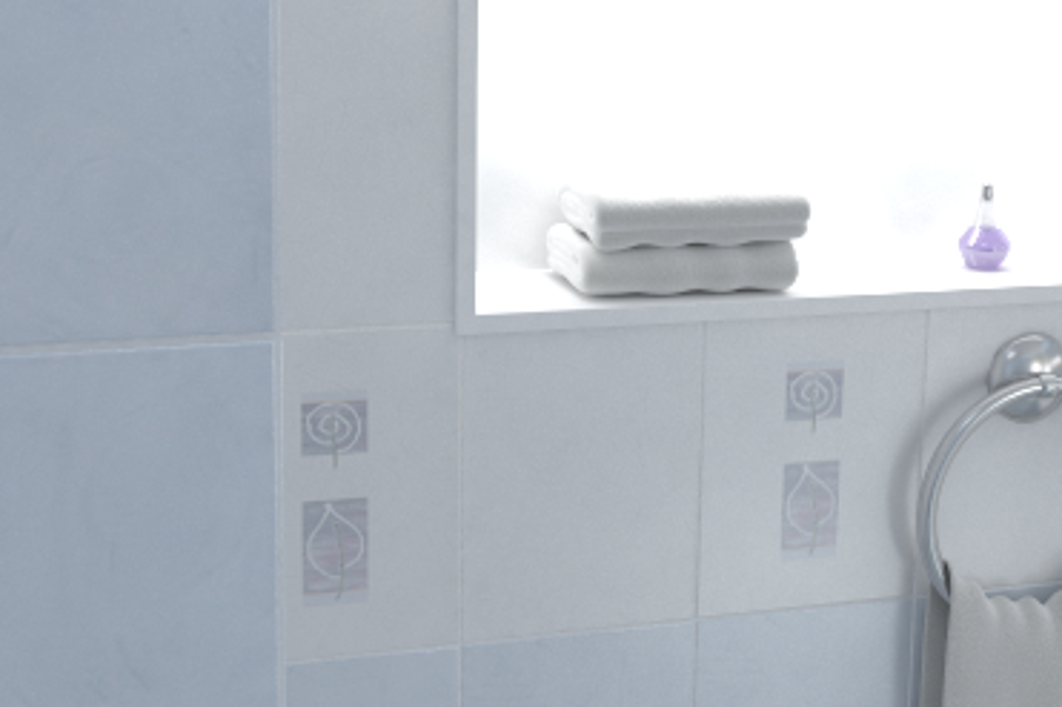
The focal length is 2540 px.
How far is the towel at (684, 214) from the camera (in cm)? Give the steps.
Edges: (559, 214), (809, 214)
Actual size ~ 26.2 cm
Apparent size = 809 - 559 = 250 px
Distance = focal length * actual size / apparent size = 2540 * 26.2 / 250 = 266.2 cm
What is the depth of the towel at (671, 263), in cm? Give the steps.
Edges: (546, 258), (796, 277)
Actual size ~ 26.3 cm
Apparent size = sqrt((796 - 546)**2 + (277 - 258)**2) = 251 px
Distance = focal length * actual size / apparent size = 2540 * 26.3 / 251 = 266.1 cm
